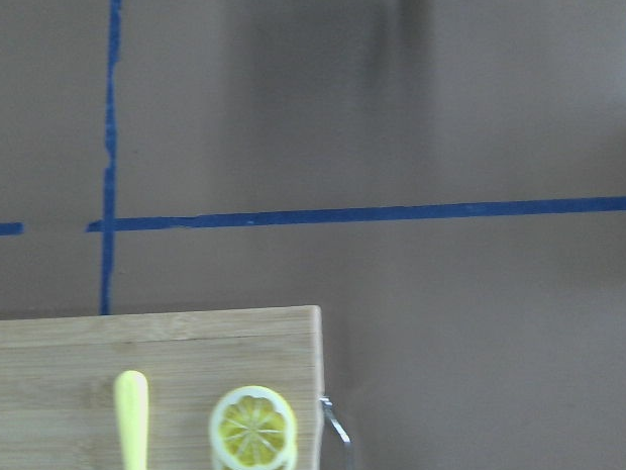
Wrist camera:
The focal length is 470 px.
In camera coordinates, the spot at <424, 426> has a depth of 33 centimetres.
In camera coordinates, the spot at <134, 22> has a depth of 38 centimetres.
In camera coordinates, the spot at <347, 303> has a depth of 34 centimetres.
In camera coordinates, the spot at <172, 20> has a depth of 37 centimetres.
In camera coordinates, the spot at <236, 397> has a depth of 32 centimetres.
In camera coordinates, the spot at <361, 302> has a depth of 34 centimetres.
